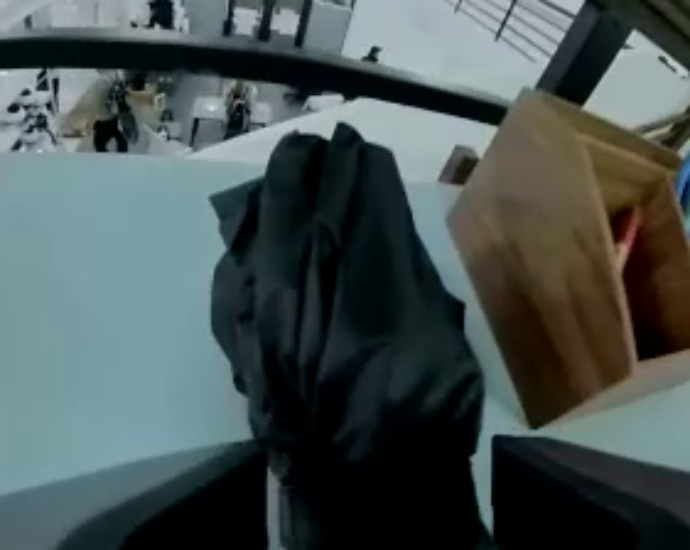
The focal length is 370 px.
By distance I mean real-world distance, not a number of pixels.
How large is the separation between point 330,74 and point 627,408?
1.252 ft

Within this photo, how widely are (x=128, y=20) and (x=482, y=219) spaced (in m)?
8.296

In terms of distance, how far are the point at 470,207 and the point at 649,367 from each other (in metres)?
0.147

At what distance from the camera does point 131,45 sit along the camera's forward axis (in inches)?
11.20

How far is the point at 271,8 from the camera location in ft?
20.159

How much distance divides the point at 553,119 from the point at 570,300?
9.5 cm

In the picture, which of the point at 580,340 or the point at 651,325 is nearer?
the point at 580,340

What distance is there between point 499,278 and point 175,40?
1.110ft

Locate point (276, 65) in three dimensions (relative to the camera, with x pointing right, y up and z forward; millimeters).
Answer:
(-68, 198, 323)

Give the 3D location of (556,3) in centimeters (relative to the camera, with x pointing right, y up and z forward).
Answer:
(257.2, 343.7, 355.6)

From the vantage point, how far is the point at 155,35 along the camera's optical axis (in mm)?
294

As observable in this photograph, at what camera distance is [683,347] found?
0.168m

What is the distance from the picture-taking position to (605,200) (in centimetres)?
19.6

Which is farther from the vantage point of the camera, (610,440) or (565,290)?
(610,440)

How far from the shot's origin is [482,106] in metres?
0.380

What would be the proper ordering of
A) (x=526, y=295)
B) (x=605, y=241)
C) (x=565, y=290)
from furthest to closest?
(x=526, y=295)
(x=565, y=290)
(x=605, y=241)

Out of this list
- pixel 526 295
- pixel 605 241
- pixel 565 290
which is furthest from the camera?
pixel 526 295

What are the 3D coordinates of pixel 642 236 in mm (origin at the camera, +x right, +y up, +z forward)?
(193, 24, 197)

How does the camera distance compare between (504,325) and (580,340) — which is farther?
(504,325)

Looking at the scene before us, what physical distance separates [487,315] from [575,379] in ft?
0.240

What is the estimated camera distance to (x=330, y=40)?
699.2 centimetres

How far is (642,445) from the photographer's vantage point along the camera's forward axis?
0.621ft

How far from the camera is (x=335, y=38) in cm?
697.6
